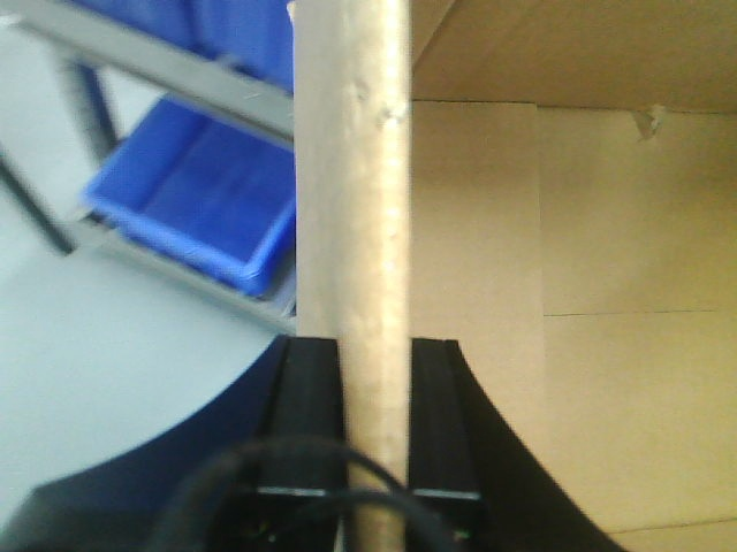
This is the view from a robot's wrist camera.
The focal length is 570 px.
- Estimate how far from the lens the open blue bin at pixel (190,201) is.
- 1.226 metres
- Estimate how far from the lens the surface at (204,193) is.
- 1.236 metres
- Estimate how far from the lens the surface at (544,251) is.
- 0.339 metres
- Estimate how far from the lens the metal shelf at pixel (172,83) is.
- 0.729 metres
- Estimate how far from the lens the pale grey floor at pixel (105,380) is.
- 1.236 metres
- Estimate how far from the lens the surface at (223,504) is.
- 0.062 metres
